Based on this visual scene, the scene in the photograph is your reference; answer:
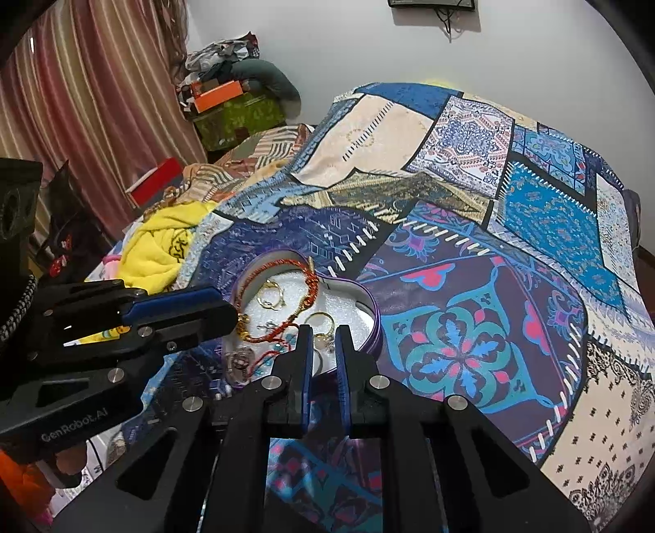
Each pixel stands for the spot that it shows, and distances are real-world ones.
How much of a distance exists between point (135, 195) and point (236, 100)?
30.55 inches

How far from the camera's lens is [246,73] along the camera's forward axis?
1.07m

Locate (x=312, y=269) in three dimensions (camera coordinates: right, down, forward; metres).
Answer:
(-0.004, -0.001, 0.156)

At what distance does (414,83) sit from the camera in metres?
0.48

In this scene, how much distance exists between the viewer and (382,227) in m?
0.22

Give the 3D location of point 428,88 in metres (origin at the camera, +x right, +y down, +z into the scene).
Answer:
(0.268, -0.448, 0.459)

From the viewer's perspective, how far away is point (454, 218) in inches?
8.26

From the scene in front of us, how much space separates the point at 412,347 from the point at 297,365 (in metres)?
0.09

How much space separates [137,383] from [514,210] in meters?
0.42

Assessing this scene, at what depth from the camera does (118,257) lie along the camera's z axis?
0.52m

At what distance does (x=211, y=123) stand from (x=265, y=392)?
1651mm

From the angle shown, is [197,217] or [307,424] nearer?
[307,424]

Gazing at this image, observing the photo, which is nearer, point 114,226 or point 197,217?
point 197,217

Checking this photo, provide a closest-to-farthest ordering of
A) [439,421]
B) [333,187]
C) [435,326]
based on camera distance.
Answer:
[439,421], [435,326], [333,187]

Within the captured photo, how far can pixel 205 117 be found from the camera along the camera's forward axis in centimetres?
121.4

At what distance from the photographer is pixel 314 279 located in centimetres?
15.3

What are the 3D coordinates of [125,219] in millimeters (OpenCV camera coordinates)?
(-1277, -342, 1276)

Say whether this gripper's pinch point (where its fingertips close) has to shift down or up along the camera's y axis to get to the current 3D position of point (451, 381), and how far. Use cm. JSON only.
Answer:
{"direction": "down", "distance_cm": 3.0}

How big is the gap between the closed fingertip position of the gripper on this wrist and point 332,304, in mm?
31

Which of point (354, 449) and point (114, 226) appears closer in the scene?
point (354, 449)

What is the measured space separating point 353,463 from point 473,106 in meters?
0.67

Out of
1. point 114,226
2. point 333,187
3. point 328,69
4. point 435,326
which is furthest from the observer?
point 114,226

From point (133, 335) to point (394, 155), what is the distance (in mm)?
460

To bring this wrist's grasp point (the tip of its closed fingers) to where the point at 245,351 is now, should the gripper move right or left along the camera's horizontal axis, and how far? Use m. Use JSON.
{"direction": "left", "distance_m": 0.047}

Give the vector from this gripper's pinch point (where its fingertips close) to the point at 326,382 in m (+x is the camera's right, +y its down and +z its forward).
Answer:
(0.003, 0.026, 0.003)

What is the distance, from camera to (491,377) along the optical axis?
118 millimetres

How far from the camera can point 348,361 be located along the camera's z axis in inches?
3.55
